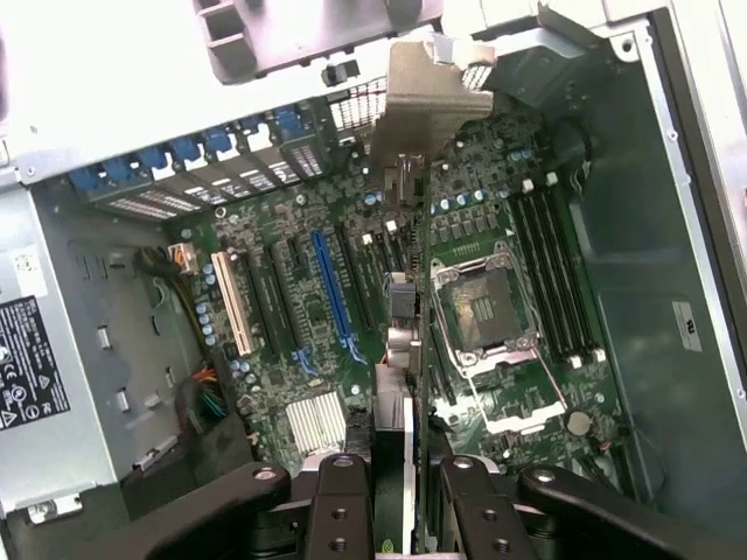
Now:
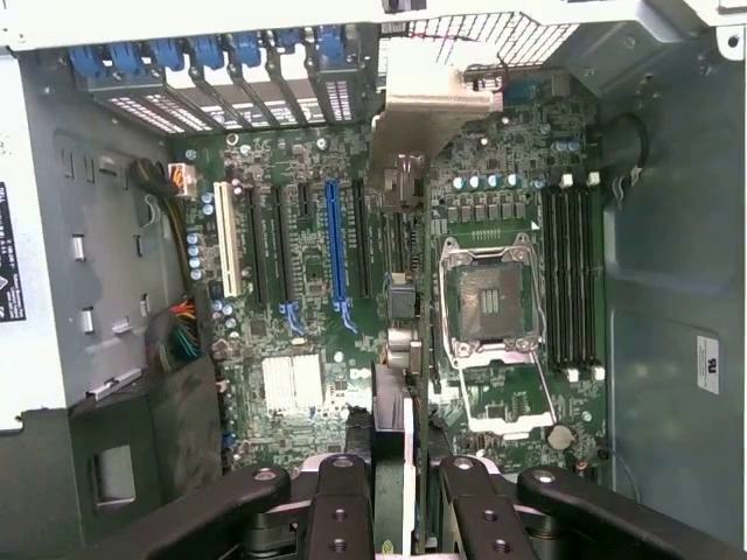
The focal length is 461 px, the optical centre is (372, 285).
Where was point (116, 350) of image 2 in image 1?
[151, 422]
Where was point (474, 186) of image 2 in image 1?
[445, 208]
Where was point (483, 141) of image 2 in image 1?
[445, 166]
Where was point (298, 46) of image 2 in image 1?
[260, 125]
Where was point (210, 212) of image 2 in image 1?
[213, 282]
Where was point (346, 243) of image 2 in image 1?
[340, 283]
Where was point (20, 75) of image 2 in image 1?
[33, 203]
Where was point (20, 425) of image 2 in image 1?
[80, 505]
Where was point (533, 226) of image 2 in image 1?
[508, 233]
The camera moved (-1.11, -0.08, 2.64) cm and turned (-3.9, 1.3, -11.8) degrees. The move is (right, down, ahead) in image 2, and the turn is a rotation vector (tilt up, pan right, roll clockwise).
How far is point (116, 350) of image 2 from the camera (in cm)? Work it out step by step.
Match in image 1: (151, 422)
Lens distortion: small
Corrected for the turn = (151, 422) rotated by (3.9, -1.3, 11.8) degrees = (121, 341)
Shift in y = 341 - 350 = -9 px, too small to triangulate
Estimated depth ~ 26.2 cm
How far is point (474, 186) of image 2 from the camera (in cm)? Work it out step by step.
Match in image 1: (445, 208)
Lens distortion: small
Corrected for the turn = (445, 208) rotated by (3.9, -1.3, 11.8) degrees = (453, 192)
Shift in x = 453 - 474 = -21 px
Pixels from centre = 453 - 372 = 81 px
Depth = (focal length * move right - pixels from centre * move ahead) / shift = (461 * (-1.11) - 81 * 2.64) / (-21) = (-511.71 - 213.84) / (-21) = -725.55 / (-21) = 34.5 cm
